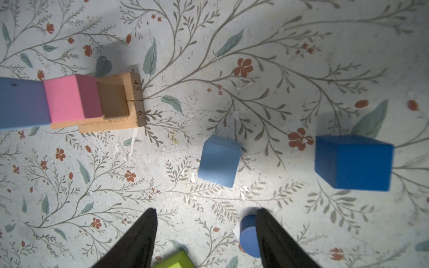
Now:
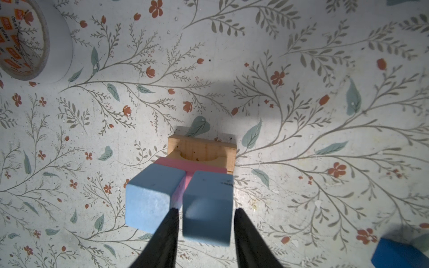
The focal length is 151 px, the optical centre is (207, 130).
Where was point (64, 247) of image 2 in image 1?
[23, 242]
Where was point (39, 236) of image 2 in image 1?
[2, 235]
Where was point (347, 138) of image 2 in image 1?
[241, 26]
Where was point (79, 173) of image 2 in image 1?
[18, 155]
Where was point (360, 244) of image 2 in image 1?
[296, 151]
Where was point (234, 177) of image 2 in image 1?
[147, 112]
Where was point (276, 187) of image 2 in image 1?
[189, 110]
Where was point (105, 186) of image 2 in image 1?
[41, 162]
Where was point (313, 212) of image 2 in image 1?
[234, 128]
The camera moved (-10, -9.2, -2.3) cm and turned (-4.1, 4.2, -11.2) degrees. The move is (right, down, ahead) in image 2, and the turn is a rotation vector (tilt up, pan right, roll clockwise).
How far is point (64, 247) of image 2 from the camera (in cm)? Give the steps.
In image 1: (23, 242)
Lens distortion: small, but non-square pixels can throw off triangulation
Estimated depth ≈ 24.9 cm
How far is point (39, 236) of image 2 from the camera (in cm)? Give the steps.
In image 1: (2, 235)
Lens distortion: small, but non-square pixels can throw off triangulation
Estimated depth ≈ 25.5 cm
